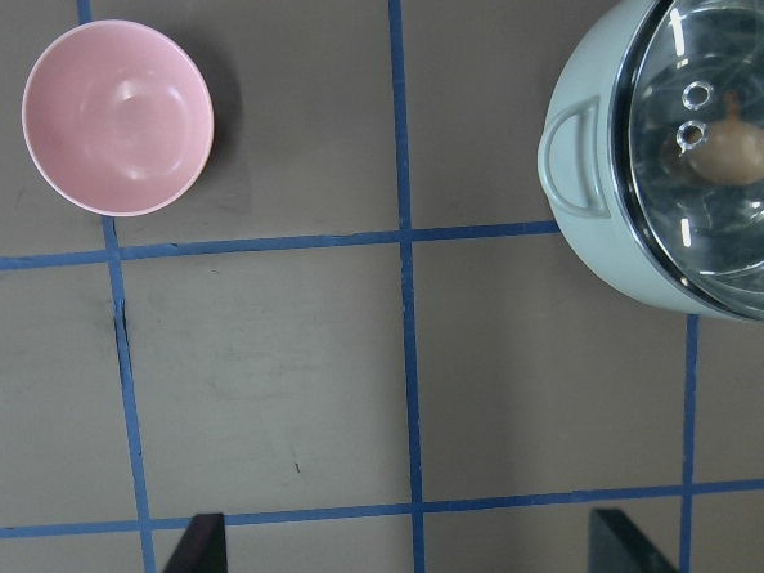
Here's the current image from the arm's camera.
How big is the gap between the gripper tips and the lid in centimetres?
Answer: 39.9
